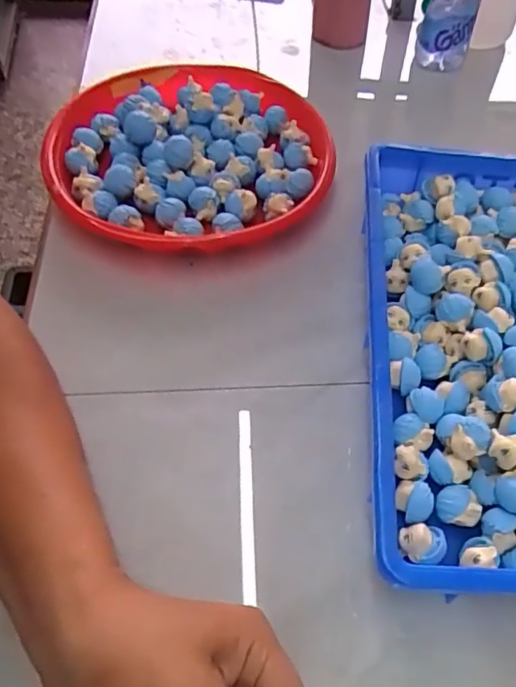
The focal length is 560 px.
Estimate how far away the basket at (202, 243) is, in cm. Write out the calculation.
Edge pixels: (40, 158), (335, 158)
True span ~ 27.7 cm
Span in pixels = 335 - 40 = 295 px
Distance = focal length * true span / span in pixels = 560 * 27.7 / 295 = 52.6 cm
